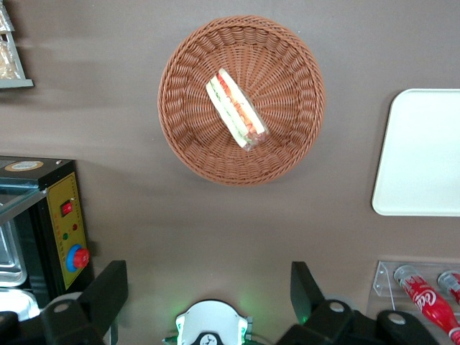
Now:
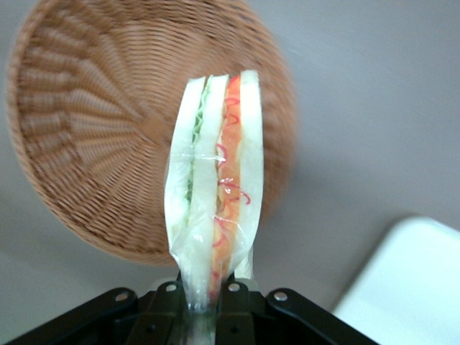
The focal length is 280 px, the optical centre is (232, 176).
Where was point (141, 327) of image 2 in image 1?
on the gripper
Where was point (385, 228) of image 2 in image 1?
[387, 105]
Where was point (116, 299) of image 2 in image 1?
on the gripper
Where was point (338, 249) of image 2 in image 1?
[366, 130]
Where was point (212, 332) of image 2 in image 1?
moved
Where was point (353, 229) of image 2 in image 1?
[370, 115]
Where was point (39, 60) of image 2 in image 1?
[170, 96]
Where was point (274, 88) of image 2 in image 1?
[303, 55]
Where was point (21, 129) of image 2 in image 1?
[173, 137]
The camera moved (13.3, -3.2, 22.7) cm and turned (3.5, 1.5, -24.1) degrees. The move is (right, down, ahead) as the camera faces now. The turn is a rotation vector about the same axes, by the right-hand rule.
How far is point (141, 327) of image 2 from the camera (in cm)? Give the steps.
Match in image 1: it moves with the camera, so can't triangulate
Estimated depth ≈ 8.7 cm
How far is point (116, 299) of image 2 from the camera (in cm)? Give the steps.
Match in image 1: it moves with the camera, so can't triangulate
Estimated depth ≈ 10.6 cm
